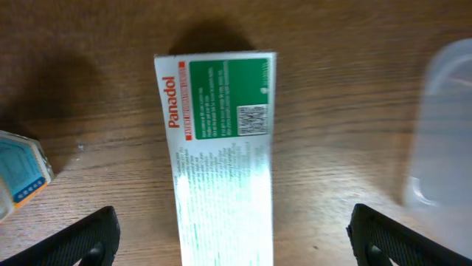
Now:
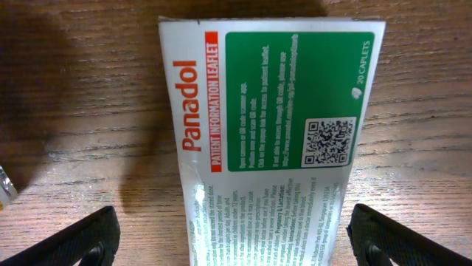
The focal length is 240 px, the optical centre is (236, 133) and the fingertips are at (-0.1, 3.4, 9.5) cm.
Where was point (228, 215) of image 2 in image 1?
[198, 169]
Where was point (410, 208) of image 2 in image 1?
[336, 177]
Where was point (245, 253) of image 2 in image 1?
[211, 198]
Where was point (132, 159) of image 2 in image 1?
[135, 147]
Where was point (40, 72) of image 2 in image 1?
[77, 91]
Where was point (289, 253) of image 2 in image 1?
[241, 196]
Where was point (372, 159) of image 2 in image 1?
[302, 140]
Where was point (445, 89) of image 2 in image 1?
[337, 91]
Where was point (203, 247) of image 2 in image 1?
[184, 194]
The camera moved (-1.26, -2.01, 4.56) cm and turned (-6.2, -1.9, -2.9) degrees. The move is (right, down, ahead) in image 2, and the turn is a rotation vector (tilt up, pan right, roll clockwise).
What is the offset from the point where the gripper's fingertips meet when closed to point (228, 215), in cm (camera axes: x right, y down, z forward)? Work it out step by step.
In image 1: (198, 169)
Lens distortion: small
Corrected for the turn = (198, 169) rotated by (6.2, 1.9, 2.9) degrees = (205, 141)
Shift in y = 141 - 215 = -74 px
Pixels from centre = 141 - 133 = 8 px
Depth = (focal length × move down - pixels from centre × move ahead) / shift = (240 × (-2.01) - 8 × 4.56) / (-74) = (-482.4 - 36.48) / (-74) = -518.88 / (-74) = 7.0 cm
Right of the camera = (x - centre x) × depth / focal length = (228 - 236) × 7.0 / 240 = -0.2 cm
Down from the camera = (y - centre y) × depth / focal length = (215 - 133) × 7.0 / 240 = 2.4 cm
From the fingertips = (right, down, depth) - fingertips = (-0.2, 2.4, 7.0) - (-0.1, 3.4, 9.5) = (-0.1, -1.0, -2.5) cm
Between the fingers? no
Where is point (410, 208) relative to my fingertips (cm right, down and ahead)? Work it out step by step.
In image 1: (336, 177)
Lens distortion: small
Corrected for the turn = (336, 177) rotated by (6.2, 1.9, 2.9) degrees = (342, 156)
Shift in x = 342 - 410 = -68 px
Pixels from centre = 342 - 236 = 106 px
Depth = (focal length × move right - pixels from centre × move ahead) / shift = (240 × (-1.26) - 106 × 4.56) / (-68) = (-302.4 - 483.36) / (-68) = -785.76 / (-68) = 11.6 cm
Right of the camera = (x - centre x) × depth / focal length = (410 - 236) × 11.6 / 240 = 8.4 cm
Down from the camera = (y - centre y) × depth / focal length = (208 - 133) × 11.6 / 240 = 3.6 cm
From the fingertips = (right, down, depth) - fingertips = (8.4, 3.6, 11.6) - (-0.1, 3.4, 9.5) = (8.5, 0.2, 2.1) cm
Between the fingers? no
